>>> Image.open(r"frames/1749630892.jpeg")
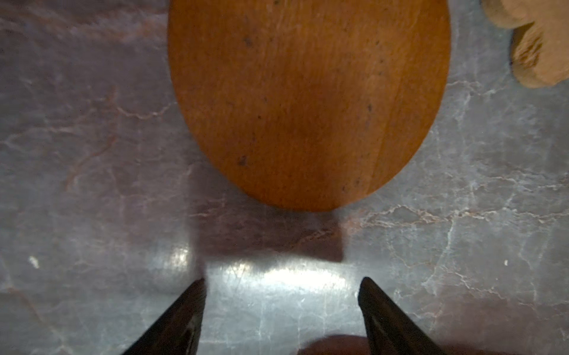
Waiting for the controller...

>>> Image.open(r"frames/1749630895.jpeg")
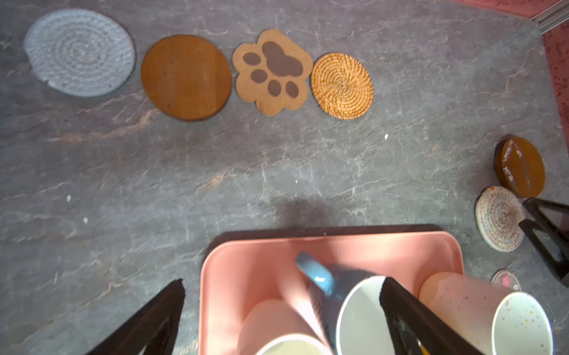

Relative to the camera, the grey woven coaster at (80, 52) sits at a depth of 0.239 metres.
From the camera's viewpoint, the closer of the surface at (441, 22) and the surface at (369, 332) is the surface at (369, 332).
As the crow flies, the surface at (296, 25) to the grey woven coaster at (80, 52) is 0.290 metres.
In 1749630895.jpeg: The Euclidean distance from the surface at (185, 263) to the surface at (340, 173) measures 0.233 metres.
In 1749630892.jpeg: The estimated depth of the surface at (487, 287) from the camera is 0.125 metres.
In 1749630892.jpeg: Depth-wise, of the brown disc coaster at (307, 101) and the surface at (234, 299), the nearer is the brown disc coaster at (307, 101).
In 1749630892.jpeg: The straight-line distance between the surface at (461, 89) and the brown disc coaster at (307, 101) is 0.081 metres.
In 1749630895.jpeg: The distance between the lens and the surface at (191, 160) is 0.256 metres.
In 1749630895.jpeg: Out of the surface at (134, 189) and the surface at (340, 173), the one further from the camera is the surface at (340, 173).
